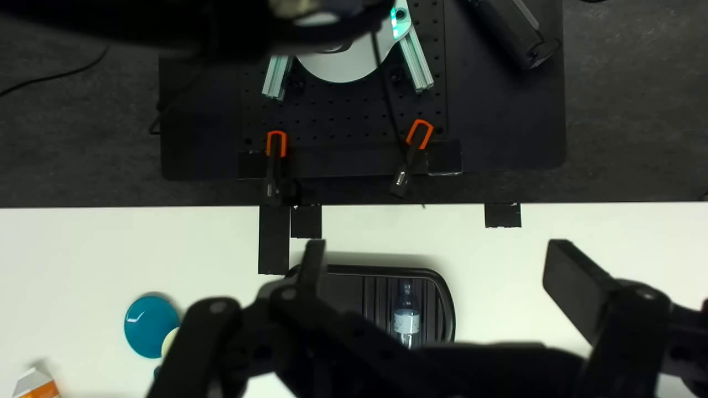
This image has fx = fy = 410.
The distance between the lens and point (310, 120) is 23.8 inches.
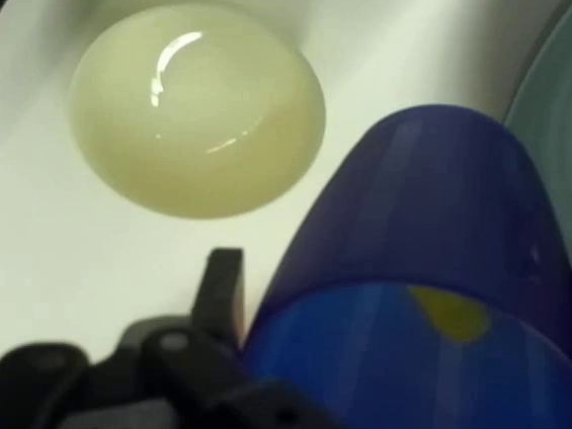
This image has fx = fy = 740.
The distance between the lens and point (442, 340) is 4.9 inches.
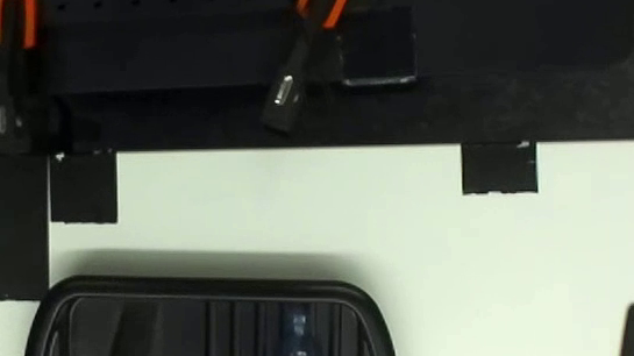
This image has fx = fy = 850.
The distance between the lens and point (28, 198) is 23.8 inches.
